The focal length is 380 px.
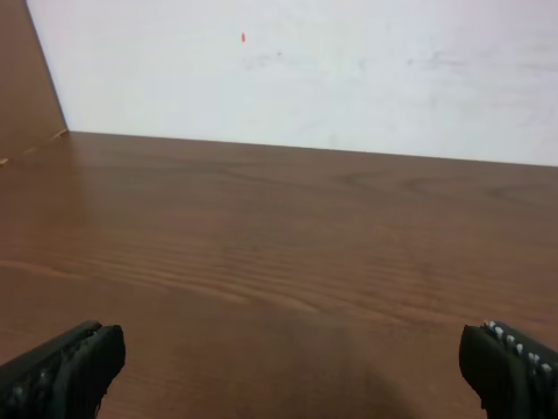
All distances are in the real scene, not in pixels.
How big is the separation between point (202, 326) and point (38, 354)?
0.814 feet

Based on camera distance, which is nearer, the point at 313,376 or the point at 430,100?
the point at 313,376

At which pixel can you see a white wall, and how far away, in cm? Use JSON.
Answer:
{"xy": [386, 58], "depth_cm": 53.2}

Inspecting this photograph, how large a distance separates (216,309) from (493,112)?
0.474m

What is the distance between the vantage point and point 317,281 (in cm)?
35.6

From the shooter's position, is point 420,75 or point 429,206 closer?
point 429,206

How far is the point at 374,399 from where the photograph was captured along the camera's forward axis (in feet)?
0.834

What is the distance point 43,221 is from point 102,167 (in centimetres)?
14.9

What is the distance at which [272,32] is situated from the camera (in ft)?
1.808

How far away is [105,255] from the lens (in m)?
0.399

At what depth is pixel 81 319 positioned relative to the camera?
0.325 meters

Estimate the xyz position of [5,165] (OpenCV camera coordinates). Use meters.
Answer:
(-0.425, -0.068, 0.599)

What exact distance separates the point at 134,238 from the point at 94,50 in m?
0.386

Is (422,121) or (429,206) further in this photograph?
(422,121)

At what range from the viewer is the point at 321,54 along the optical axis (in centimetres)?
55.0

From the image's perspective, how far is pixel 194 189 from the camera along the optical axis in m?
0.514

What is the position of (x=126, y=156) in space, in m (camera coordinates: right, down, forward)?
(-0.243, -0.084, 0.611)

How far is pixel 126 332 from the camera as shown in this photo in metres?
0.312
